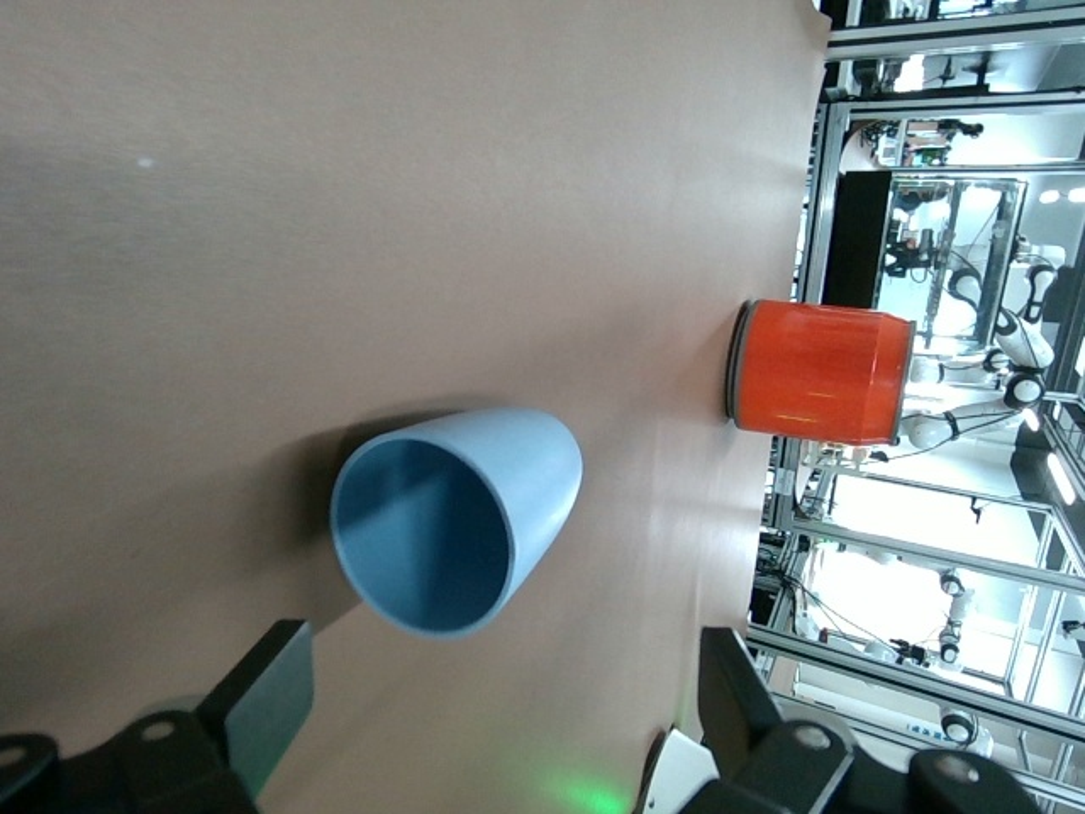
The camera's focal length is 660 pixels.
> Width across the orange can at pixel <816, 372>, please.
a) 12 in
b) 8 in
b
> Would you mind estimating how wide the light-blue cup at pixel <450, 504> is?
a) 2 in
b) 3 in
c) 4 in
b
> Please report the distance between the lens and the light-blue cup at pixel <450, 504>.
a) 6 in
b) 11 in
b
